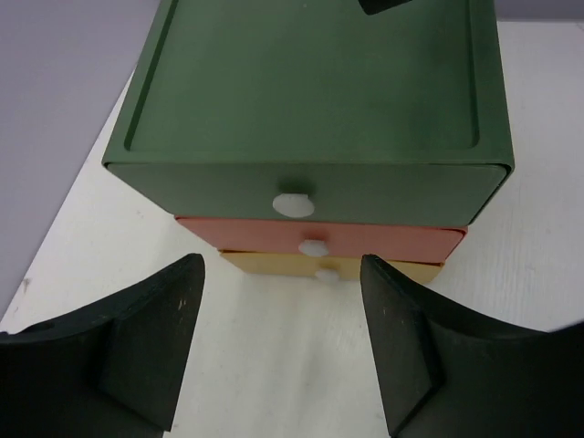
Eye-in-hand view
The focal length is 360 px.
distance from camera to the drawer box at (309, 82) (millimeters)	168
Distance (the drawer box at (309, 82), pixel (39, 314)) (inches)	16.2
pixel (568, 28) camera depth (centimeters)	41.0
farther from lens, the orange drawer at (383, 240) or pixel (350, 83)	orange drawer at (383, 240)
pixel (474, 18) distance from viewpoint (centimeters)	16.0
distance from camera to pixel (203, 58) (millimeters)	188
